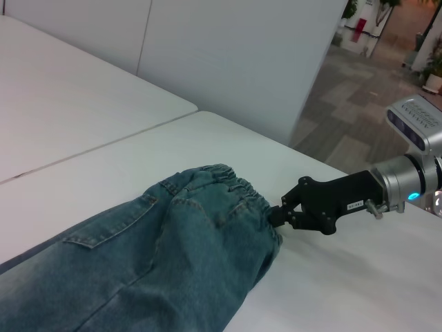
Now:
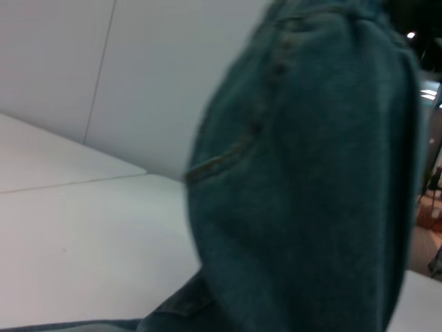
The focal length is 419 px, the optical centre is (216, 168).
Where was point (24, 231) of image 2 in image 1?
[127, 190]
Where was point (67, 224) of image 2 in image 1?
[153, 180]
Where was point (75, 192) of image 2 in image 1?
[149, 143]
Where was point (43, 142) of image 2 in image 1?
[105, 79]
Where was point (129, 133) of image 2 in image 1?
[179, 69]
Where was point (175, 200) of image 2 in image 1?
[227, 144]
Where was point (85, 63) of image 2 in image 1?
out of view
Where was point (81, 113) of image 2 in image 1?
[133, 46]
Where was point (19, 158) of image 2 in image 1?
[94, 104]
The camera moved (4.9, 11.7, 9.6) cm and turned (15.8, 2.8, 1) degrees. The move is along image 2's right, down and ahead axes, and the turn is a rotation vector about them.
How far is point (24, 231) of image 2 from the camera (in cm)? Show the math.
Same point in image 1: (127, 190)
Lens distortion: small
Corrected for the turn = (127, 190) rotated by (-15.8, -2.8, -1) degrees = (101, 314)
Shift in y = 314 − 231 = 83 px
Pixels from centre = 314 − 168 = 146 px
Depth = (focal length × move down − pixels from centre × move ahead) / shift = (419 × 11.7 − 146 × 9.6) / 83 = (4902.3 − 1401.6) / 83 = 3500.7 / 83 = 42.2 cm
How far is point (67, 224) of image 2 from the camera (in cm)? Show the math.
Same point in image 1: (153, 180)
Lens distortion: small
Corrected for the turn = (153, 180) rotated by (-15.8, -2.8, -1) degrees = (129, 302)
Shift in y = 302 − 224 = 78 px
Pixels from centre = 302 − 168 = 134 px
Depth = (focal length × move down − pixels from centre × move ahead) / shift = (419 × 11.7 − 134 × 9.6) / 78 = (4902.3 − 1286.4) / 78 = 3615.9 / 78 = 46.4 cm
